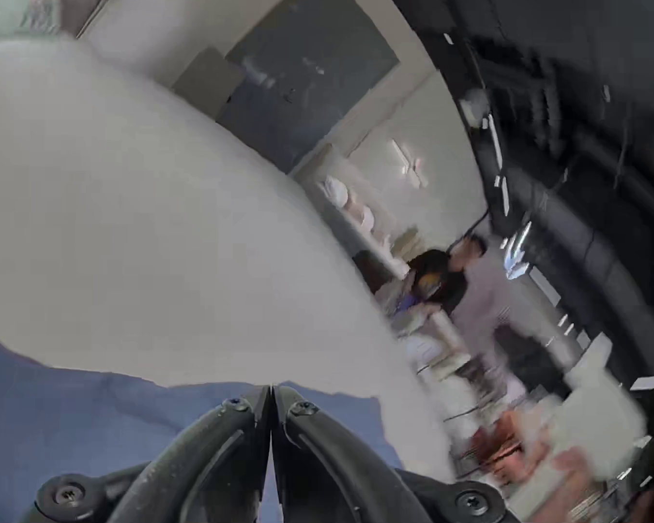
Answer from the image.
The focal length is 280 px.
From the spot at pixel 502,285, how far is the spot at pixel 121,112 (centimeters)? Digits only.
765.6

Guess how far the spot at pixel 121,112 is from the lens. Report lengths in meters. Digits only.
0.436

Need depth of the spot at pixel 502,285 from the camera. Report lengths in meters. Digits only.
6.201

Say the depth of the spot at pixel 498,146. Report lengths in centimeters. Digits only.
310.6

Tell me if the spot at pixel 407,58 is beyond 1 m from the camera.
Yes.

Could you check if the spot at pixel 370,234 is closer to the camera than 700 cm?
Yes.

